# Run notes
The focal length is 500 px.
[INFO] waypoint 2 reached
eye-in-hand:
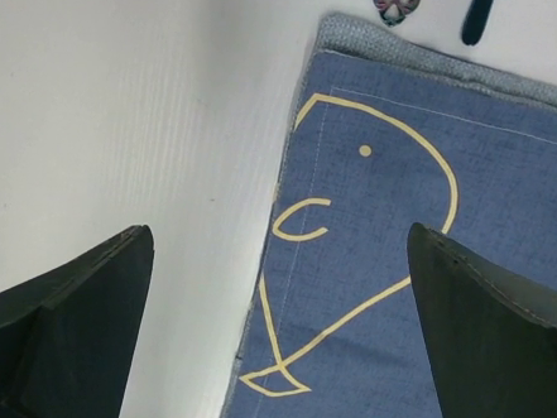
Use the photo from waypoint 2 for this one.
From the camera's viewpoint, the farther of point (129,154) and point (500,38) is point (129,154).
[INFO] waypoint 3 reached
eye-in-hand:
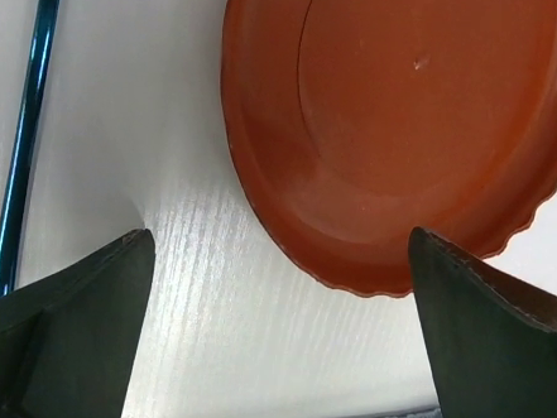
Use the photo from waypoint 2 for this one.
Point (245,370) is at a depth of 34.6 cm.
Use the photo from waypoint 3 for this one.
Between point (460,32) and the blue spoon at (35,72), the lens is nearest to the blue spoon at (35,72).
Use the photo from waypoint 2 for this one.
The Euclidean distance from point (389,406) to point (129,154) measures 24.2 cm.
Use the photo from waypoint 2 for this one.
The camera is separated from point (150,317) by 34.1 cm.
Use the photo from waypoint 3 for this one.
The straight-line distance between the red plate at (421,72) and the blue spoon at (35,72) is 12.8 cm.
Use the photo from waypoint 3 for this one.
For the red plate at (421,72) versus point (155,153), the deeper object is the red plate at (421,72).
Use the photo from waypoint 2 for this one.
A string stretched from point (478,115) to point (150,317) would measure 24.4 cm.
